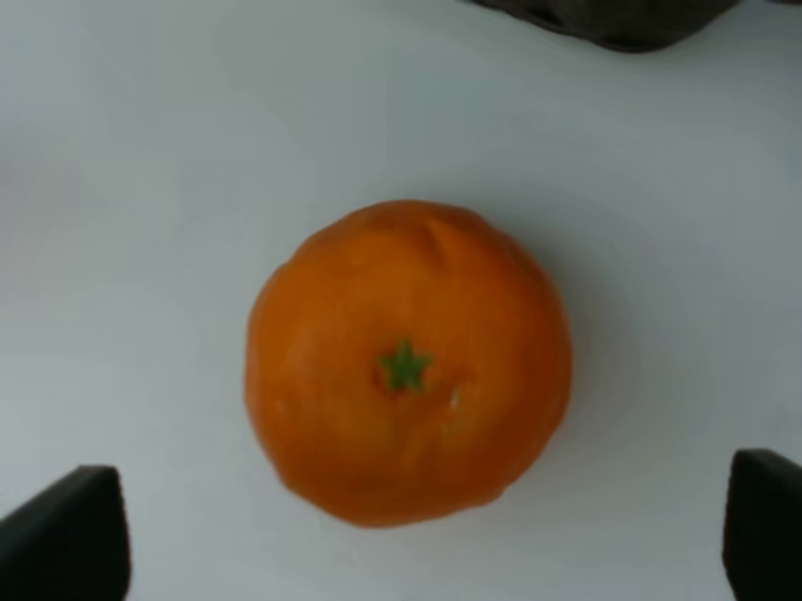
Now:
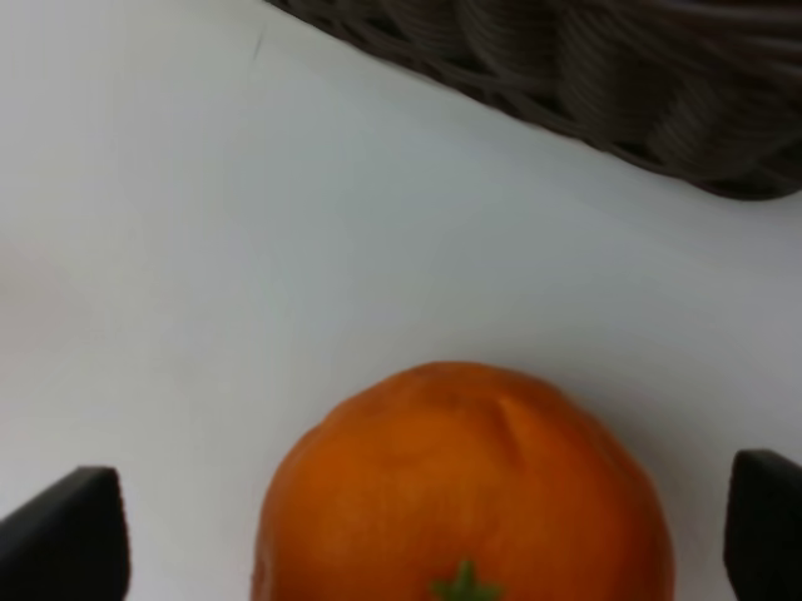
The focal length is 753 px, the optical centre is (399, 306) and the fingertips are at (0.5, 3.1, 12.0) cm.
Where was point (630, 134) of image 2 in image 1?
[536, 2]
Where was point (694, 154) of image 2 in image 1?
[581, 13]
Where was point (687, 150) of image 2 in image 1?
[576, 11]
